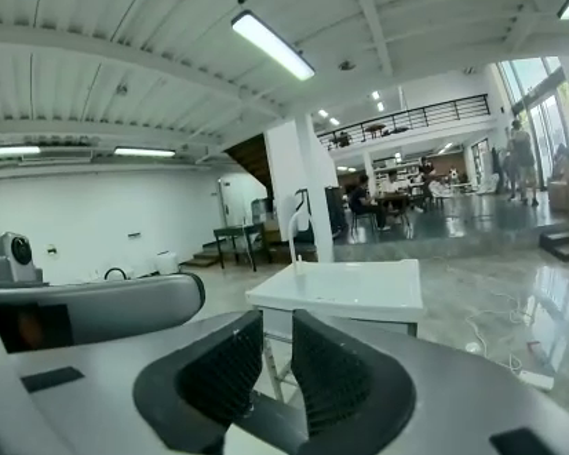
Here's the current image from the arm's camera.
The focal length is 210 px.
Guess how far the spot at x=186, y=123 is from the lens.
[A] 26.4 feet
[B] 16.6 feet
[C] 10.4 feet
[D] 42.1 feet
C
For this image, is the camera closer to the spot at x=340, y=235 or not, when compared with the spot at x=269, y=217?
[A] No
[B] Yes
B
What is the depth value of the spot at x=288, y=130?
[A] 13.0 feet
[B] 6.6 feet
[C] 25.3 feet
A
quick q: the spot at x=127, y=266 under 30 feet from the cam?
[A] Yes
[B] No
A
does the spot at x=383, y=239 sit closer to the lens than the spot at x=433, y=206 does
[A] Yes
[B] No
A
Based on this photo, what's the distance between the spot at x=288, y=130 and the spot at x=433, y=206?
[A] 11.6 feet
[B] 37.2 feet
[C] 20.7 feet
A
What is the true 3D distance from the spot at x=186, y=123 to the spot at x=383, y=239?
[A] 7.4 feet
[B] 12.7 feet
B
